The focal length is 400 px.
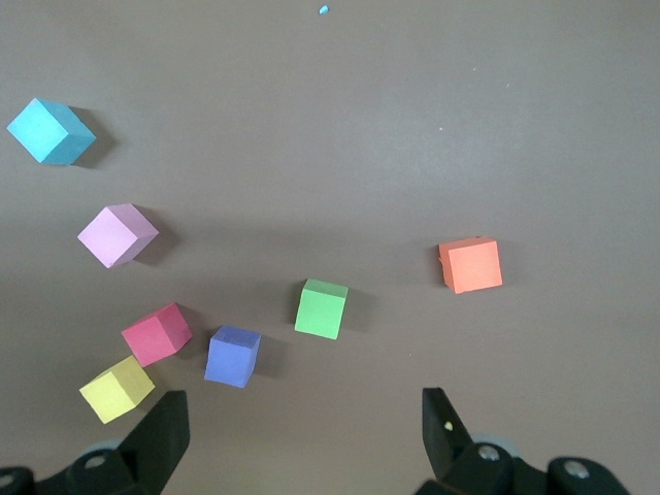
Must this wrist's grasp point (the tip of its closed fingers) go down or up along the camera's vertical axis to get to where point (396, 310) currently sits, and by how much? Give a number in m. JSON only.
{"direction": "down", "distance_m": 0.031}

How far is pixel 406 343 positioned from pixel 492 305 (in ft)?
0.444

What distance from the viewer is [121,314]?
2.012 feet

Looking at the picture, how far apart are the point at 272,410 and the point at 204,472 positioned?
6.48 inches

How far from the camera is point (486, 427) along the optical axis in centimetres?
60.6

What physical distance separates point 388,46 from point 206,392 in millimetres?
574

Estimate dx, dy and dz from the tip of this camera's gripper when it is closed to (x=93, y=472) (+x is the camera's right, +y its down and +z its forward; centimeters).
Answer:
(-4.9, -0.4, -6.6)

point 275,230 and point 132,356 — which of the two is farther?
point 132,356

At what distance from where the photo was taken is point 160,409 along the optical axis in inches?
5.13

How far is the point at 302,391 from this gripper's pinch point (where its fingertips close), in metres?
0.481

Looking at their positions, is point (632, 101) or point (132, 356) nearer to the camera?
point (632, 101)

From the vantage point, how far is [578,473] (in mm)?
93

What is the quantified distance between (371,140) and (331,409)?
1.339 feet

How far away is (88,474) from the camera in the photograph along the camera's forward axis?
97mm

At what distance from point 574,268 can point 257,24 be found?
55.3 centimetres

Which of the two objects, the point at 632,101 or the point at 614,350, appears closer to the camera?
the point at 632,101

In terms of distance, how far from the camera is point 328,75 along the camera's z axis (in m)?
0.538

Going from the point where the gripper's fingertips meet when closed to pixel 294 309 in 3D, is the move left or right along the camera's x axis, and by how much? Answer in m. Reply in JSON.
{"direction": "left", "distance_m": 0.046}

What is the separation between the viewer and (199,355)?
61.7 centimetres

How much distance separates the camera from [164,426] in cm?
12.8

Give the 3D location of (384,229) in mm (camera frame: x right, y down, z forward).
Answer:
(73, -28, 567)

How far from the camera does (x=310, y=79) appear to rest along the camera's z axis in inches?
21.26

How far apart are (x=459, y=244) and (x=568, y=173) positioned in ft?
0.594

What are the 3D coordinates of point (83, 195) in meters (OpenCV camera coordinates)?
(-0.370, -0.080, 0.587)

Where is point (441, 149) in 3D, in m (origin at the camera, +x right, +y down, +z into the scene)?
(0.149, -0.137, 0.544)
